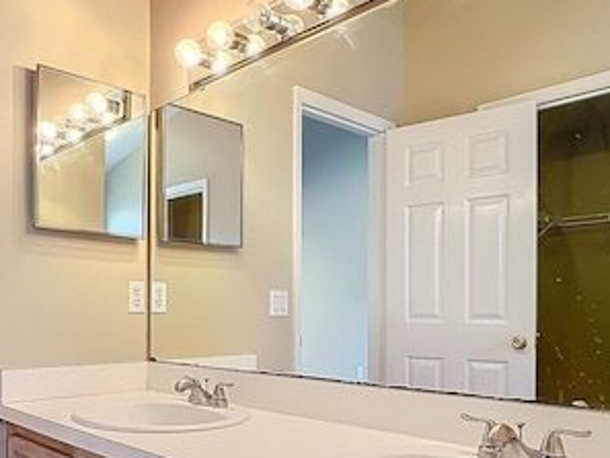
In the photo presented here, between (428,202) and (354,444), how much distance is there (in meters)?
0.59

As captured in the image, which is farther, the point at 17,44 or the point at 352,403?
the point at 17,44

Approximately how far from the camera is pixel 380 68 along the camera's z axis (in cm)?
160

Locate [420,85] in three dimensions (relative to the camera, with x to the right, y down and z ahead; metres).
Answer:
(0.25, -0.32, 1.51)

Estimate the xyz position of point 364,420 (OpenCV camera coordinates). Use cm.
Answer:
(14, 48, 144)

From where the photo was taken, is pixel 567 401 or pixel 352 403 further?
pixel 352 403

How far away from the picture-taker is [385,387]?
1.43 meters

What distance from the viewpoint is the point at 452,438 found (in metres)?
1.28

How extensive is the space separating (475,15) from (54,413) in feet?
4.67

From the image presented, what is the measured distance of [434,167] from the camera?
1.46 metres

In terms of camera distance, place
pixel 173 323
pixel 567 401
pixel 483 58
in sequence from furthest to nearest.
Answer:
pixel 173 323 → pixel 483 58 → pixel 567 401

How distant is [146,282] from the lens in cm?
209

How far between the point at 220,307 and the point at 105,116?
0.78 m

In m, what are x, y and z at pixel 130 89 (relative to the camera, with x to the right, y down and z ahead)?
(-0.64, -0.50, 2.15)

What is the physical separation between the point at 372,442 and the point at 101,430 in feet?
2.03

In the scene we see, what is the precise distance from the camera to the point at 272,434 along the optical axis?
1.33 metres

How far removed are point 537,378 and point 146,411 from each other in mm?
1062

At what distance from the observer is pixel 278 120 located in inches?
72.6

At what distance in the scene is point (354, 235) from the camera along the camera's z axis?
1.60 m

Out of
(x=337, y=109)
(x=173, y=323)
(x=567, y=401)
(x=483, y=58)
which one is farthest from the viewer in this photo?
(x=173, y=323)

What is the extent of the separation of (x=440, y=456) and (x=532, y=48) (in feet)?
2.81

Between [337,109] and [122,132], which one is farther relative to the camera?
[122,132]

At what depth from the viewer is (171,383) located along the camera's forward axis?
6.32ft
